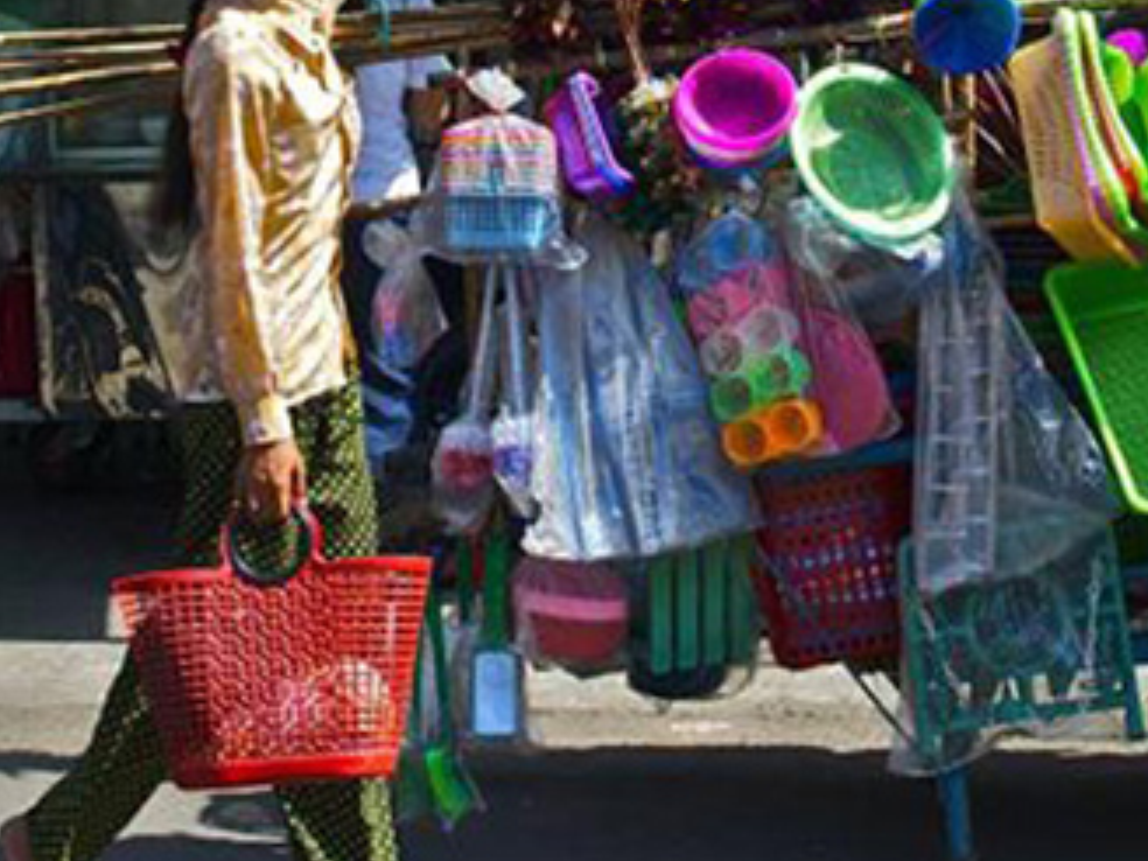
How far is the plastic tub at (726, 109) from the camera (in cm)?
586.7
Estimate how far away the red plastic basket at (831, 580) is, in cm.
596.5
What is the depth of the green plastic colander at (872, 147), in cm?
583.6
